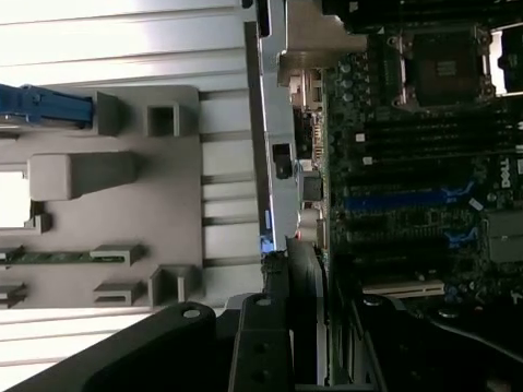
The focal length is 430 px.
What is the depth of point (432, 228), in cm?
39.2
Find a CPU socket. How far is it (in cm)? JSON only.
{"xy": [439, 69], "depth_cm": 38.9}
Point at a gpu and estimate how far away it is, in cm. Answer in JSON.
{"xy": [306, 298], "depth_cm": 13.1}
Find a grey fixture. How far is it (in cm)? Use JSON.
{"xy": [171, 205], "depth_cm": 40.4}
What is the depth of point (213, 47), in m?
0.408
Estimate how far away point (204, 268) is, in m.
0.410
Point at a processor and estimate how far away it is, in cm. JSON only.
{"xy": [8, 203], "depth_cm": 38.5}
